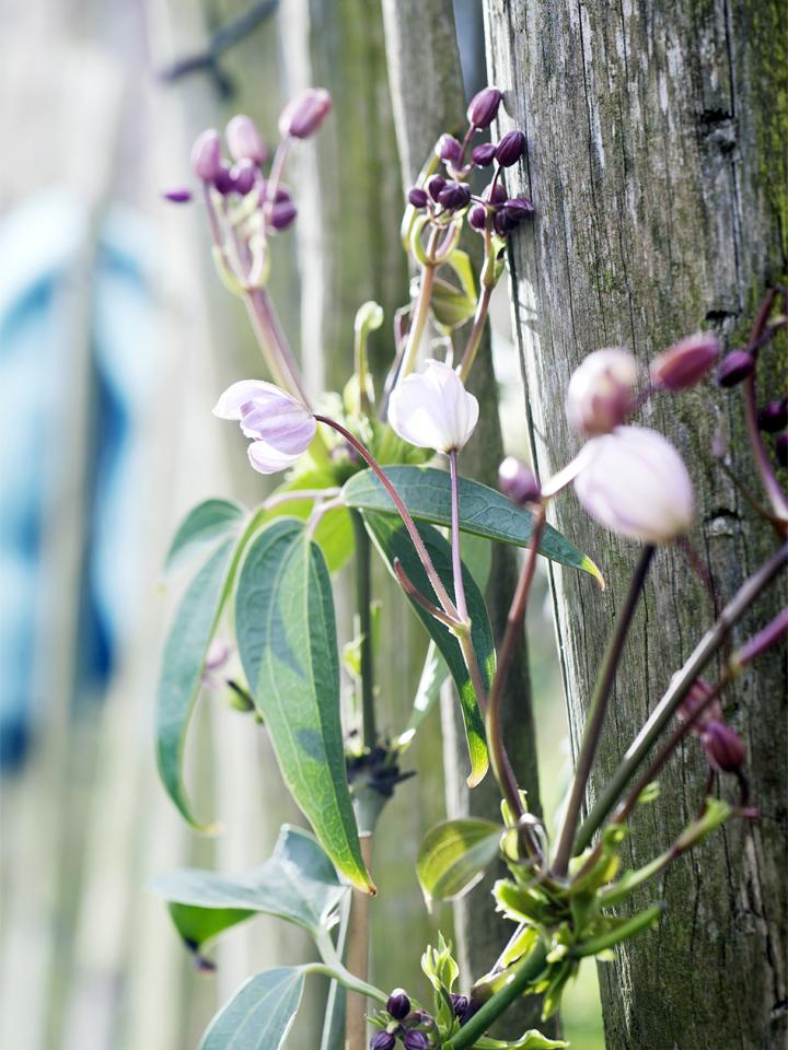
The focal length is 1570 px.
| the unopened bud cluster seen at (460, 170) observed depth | 41.3 centimetres |
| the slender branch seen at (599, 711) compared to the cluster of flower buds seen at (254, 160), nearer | the slender branch |
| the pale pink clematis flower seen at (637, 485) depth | 30.7 centimetres |
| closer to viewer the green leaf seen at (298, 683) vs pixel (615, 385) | pixel (615, 385) |
